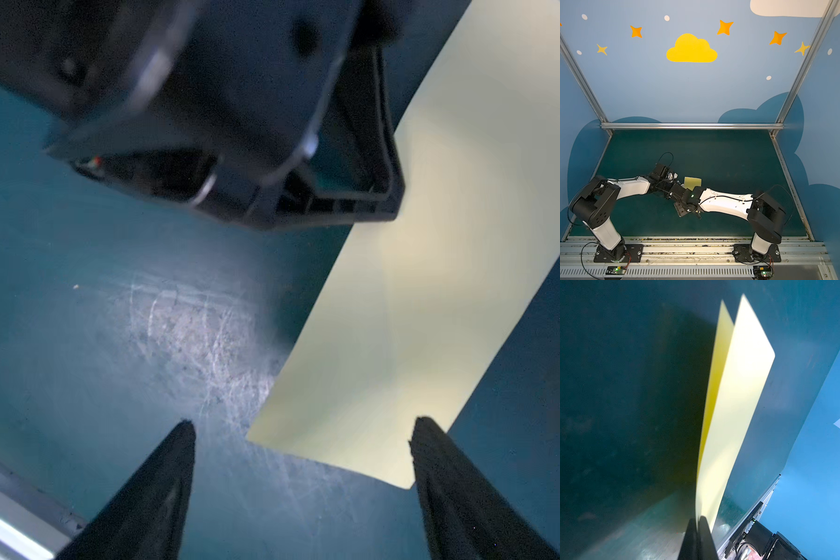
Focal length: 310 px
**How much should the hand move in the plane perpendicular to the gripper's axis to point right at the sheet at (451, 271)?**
Right 7.9 cm / up 1.4 cm

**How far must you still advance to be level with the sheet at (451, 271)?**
7.3 cm

